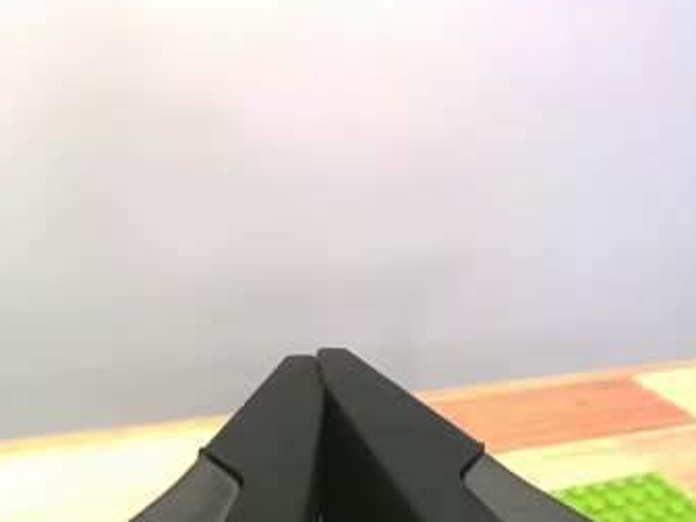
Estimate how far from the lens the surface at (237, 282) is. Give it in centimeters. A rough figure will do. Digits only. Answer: 113
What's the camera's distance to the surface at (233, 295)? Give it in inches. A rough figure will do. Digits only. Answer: 45
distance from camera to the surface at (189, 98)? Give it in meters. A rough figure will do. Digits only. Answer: 1.02
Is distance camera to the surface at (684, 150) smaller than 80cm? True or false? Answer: False
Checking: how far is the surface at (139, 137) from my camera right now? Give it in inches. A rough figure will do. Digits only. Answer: 40
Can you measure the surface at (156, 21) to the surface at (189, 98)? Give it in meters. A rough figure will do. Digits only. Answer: 0.10
